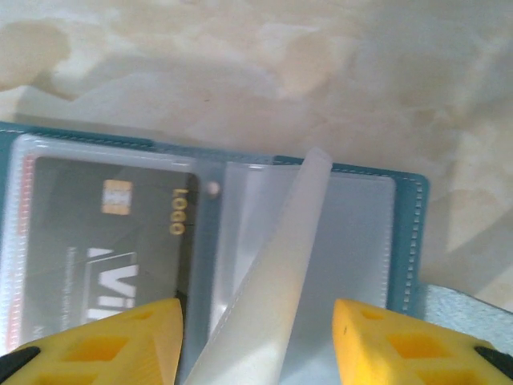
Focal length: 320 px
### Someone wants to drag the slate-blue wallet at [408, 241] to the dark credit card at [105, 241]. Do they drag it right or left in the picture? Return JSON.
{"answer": "left"}

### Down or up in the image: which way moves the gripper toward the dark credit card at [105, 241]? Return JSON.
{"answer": "up"}

